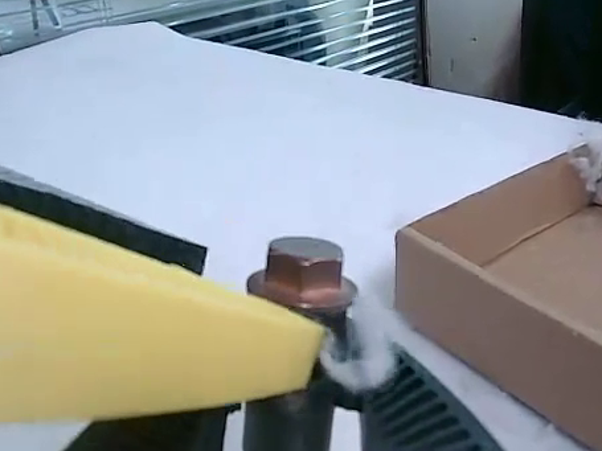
Question: Estimate the distance from the camera to the point at (487, 119).
Answer: Somewhere near 42.4 cm.

Question: Where along the depth axis is the point at (442, 181), counting from the camera?
Answer: I'd estimate 34.9 cm.

Question: Tell me the distance from the viewpoint to the point at (273, 333).
Answer: I'd estimate 10.4 cm.

Question: Pick the farther one: the point at (506, 336) or the point at (238, 72).
Answer: The point at (238, 72) is more distant.

